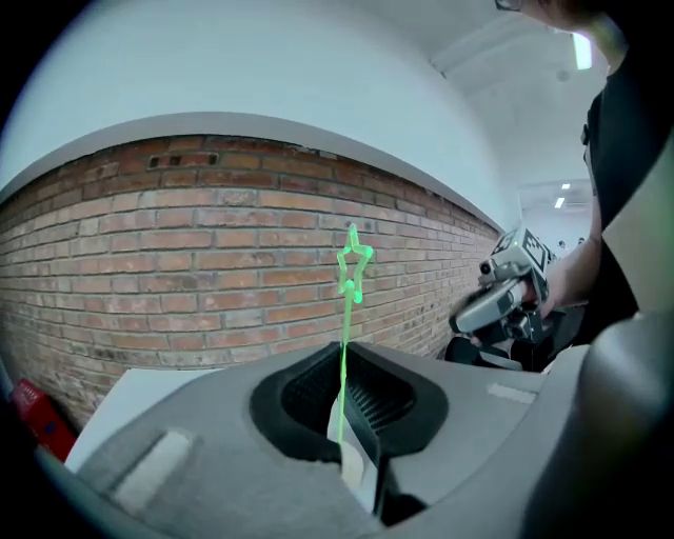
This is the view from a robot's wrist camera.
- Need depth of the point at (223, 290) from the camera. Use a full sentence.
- From the lens, the point at (223, 290) is about 0.38 metres away.
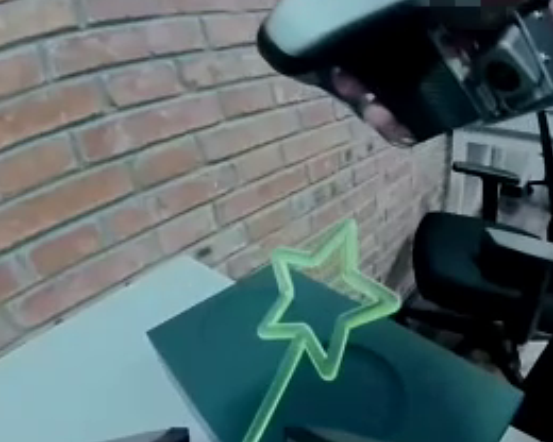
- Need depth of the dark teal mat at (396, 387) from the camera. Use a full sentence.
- From the lens, the dark teal mat at (396, 387) is about 0.18 metres away.
